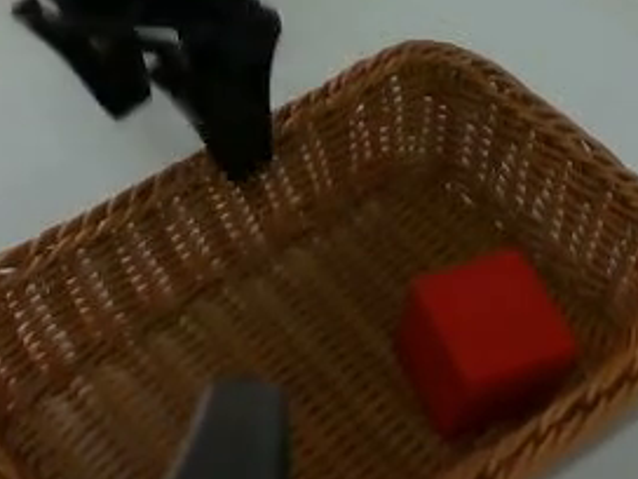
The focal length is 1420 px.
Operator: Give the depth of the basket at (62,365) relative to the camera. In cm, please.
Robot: Estimated at 58.8 cm.
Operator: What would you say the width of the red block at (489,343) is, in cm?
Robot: Something like 6.6 cm.
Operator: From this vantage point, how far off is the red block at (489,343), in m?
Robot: 0.545 m or so.
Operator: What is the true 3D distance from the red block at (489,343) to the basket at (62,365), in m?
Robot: About 0.174 m, straight-line.
